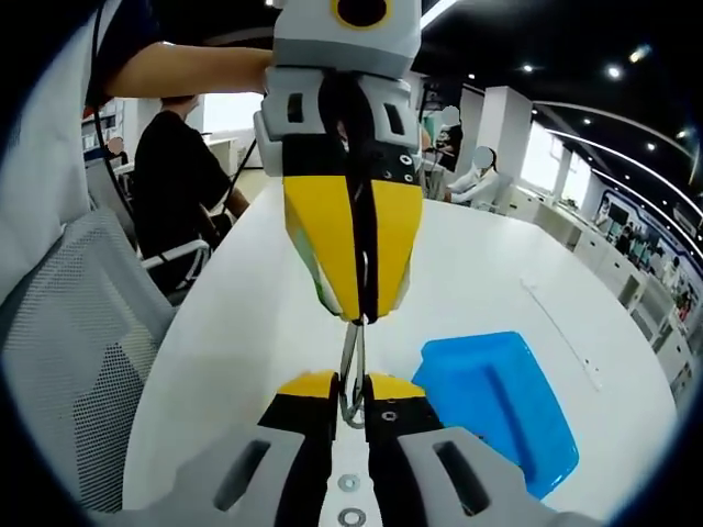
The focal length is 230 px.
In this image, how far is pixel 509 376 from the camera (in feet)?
0.612

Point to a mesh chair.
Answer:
(77, 363)

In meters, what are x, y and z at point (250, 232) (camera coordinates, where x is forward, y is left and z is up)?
(0.400, 0.190, 0.068)

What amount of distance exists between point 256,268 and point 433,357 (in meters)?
0.258

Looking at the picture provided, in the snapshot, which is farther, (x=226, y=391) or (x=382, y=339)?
(x=382, y=339)

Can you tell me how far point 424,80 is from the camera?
1437 mm

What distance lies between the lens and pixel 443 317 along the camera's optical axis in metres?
0.280

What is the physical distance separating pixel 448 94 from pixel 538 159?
392.1 cm

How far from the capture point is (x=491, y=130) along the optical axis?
3021mm

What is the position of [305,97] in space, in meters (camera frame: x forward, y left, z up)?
(0.083, 0.022, 0.079)

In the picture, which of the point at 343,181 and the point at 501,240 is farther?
the point at 501,240

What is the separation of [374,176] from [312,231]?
1.24 inches

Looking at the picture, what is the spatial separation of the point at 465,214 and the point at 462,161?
13.636ft

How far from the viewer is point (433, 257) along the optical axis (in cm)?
41.0

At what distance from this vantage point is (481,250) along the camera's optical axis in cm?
47.1

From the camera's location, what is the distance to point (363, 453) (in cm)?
13.8

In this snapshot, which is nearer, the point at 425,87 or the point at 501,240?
the point at 501,240

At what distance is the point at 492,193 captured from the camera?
6.049 ft
